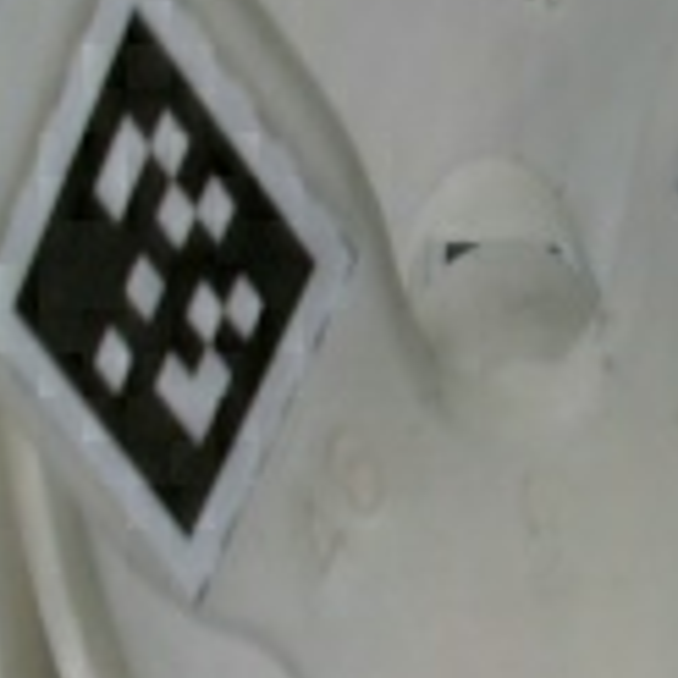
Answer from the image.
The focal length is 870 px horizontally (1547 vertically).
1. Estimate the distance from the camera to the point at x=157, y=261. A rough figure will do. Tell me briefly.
The depth is 84 millimeters.
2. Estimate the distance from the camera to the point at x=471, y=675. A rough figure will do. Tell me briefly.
The depth is 81 millimeters.
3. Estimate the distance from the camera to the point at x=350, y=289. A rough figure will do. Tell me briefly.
The depth is 79 millimeters.
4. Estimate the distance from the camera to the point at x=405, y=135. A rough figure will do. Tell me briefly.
The depth is 186 millimeters.
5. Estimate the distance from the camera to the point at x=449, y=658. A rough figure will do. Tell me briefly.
The depth is 81 millimeters.
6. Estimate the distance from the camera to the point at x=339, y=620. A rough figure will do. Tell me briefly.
The depth is 83 millimeters.
